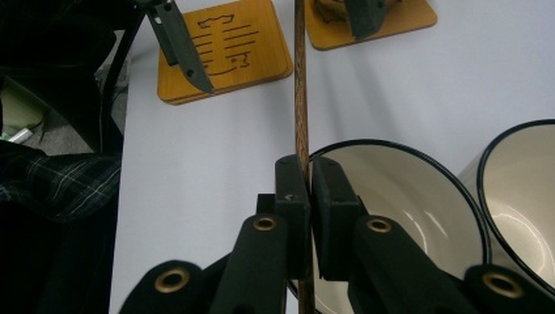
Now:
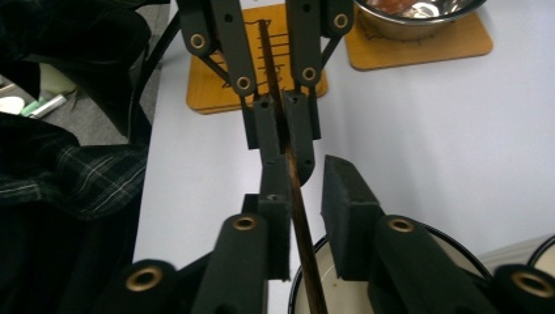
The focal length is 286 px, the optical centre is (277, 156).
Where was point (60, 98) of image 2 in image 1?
[26, 132]
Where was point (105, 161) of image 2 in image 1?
[78, 166]
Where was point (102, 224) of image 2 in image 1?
[79, 225]
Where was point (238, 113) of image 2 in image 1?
[210, 99]
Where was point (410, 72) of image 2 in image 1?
[367, 47]
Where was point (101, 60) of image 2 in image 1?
[67, 63]
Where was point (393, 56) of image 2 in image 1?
[350, 35]
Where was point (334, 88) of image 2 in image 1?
hidden
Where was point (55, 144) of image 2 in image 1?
[22, 158]
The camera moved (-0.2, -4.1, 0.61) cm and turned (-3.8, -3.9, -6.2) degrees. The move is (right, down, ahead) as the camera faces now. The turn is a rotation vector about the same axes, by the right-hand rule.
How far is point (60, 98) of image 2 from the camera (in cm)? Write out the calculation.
Match in image 1: (26, 132)
Lens distortion: small
Corrected for the turn = (26, 132) rotated by (3.8, 3.9, 6.2) degrees = (61, 90)
Disparity in y = 90 - 98 = -8 px, too small to triangulate
Depth ≈ 130.9 cm
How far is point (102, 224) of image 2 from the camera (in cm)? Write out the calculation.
Match in image 1: (79, 225)
Lens distortion: small
Corrected for the turn = (79, 225) rotated by (3.8, 3.9, 6.2) degrees = (104, 183)
Disparity in y = 183 - 224 = -41 px
Pixels from centre = 183 - 156 = 27 px
Depth = (focal length · move down - pixels from centre · move ahead) / disparity = (286 · (-4.1) - 27 · 0.61) / (-41) = (-1172.6 - 16.47) / (-41) = -1189.07 / (-41) = 29.0 cm
